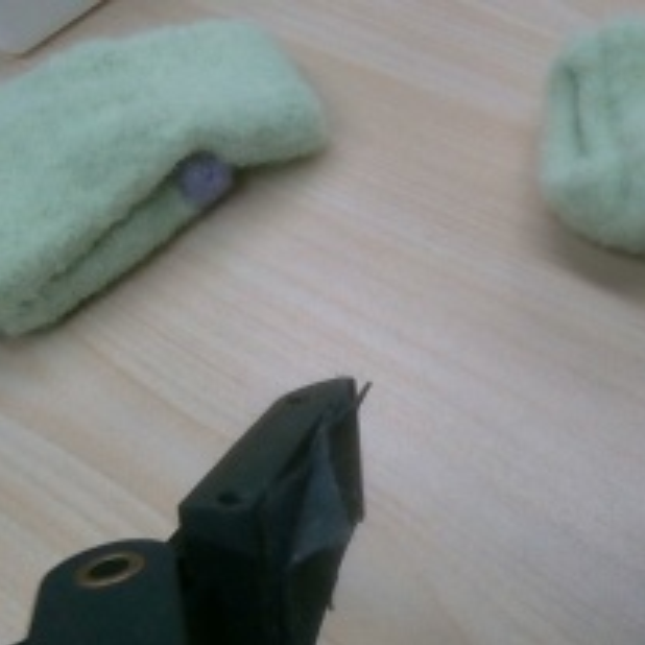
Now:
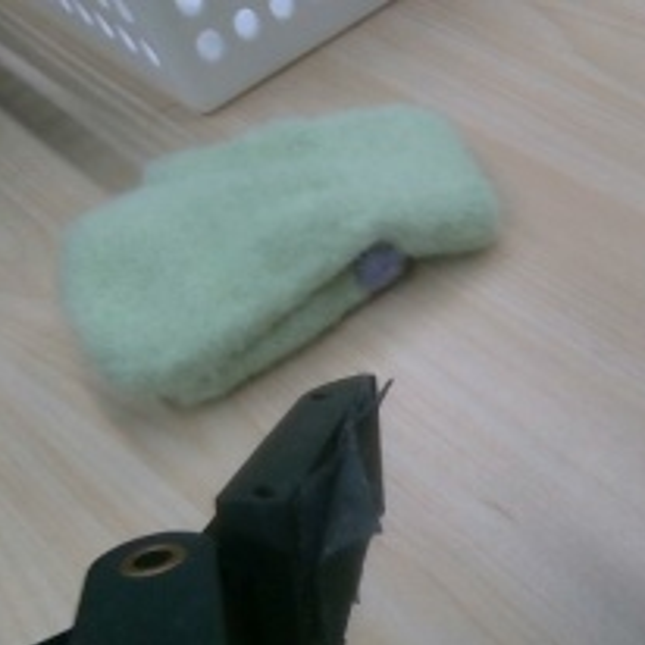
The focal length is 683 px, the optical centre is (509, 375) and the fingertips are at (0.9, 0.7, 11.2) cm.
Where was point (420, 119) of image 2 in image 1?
[236, 31]
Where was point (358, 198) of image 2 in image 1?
[168, 107]
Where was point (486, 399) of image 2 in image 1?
[324, 293]
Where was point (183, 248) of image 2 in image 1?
out of view
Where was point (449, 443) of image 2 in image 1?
[288, 338]
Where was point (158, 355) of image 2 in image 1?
out of view
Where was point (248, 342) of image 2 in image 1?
[69, 262]
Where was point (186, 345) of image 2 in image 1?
out of view
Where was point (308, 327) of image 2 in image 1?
[135, 244]
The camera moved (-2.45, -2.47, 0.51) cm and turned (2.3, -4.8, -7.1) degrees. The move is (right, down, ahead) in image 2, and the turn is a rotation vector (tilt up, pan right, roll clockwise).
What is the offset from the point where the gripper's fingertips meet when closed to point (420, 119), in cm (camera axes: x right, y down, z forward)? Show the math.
Match in image 1: (236, 31)
Lens distortion: small
Without the rotation = (236, 31) rotated by (-2.3, 4.8, 7.1) degrees = (345, 47)
Shift in x = 345 − 420 = -75 px
Pixels from centre = 345 − 509 = -164 px
Depth = (focal length × move right − pixels from centre × move ahead) / shift = (683 × (-2.45) − (-164) × 0.51) / (-75) = (-1673.35 − (-83.64)) / (-75) = -1589.71 / (-75) = 21.2 cm
Right of the camera = (x − centre x) × depth / focal length = (420 − 509) × 21.2 / 683 = -2.8 cm
Down from the camera = (y − centre y) × depth / focal length = (119 − 375) × 21.2 / 683 = -7.9 cm
Offset = (right, down, depth) − fingertips = (-2.8, -7.9, 21.2) − (0.9, 0.7, 11.2) = (-3.7, -8.6, 10.0) cm
Would closing now pinch that exact spot? no
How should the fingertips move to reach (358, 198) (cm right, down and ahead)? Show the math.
Match in image 1: (168, 107)
Lens distortion: small
Without the rotation = (168, 107) rotated by (-2.3, 4.8, 7.1) degrees = (273, 112)
Shift in y = 112 − 198 = -86 px
Pixels from centre = 112 − 375 = -263 px
Depth = (focal length × move down − pixels from centre × move ahead) / shift = (683 × (-2.47) − (-263) × 0.51) / (-86) = (-1687.01 − (-134.13)) / (-86) = -1552.88 / (-86) = 18.1 cm
Right of the camera = (x − centre x) × depth / focal length = (358 − 509) × 18.1 / 683 = -4.0 cm
Down from the camera = (y − centre y) × depth / focal length = (198 − 375) × 18.1 / 683 = -4.7 cm
Offset = (right, down, depth) − fingertips = (-4.0, -4.7, 18.1) − (0.9, 0.7, 11.2) = (-4.9, -5.4, 6.9) cm
Would closing now pinch that exact spot? no
